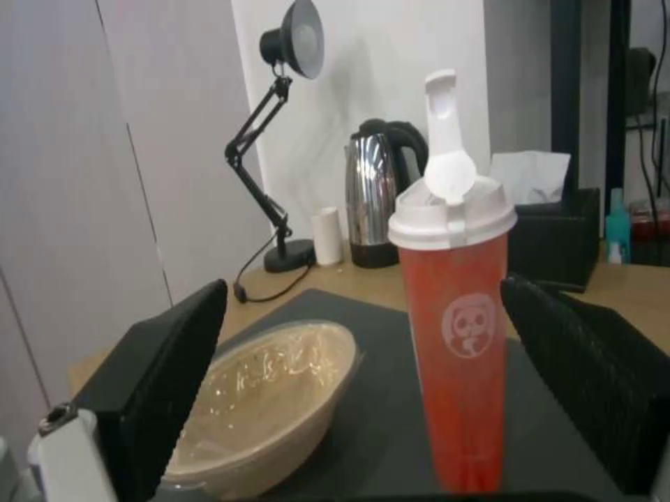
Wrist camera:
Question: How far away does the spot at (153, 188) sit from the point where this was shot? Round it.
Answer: approx. 115 centimetres

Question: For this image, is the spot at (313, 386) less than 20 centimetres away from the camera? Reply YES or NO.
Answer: NO

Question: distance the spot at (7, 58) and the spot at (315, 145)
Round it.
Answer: approx. 88 centimetres

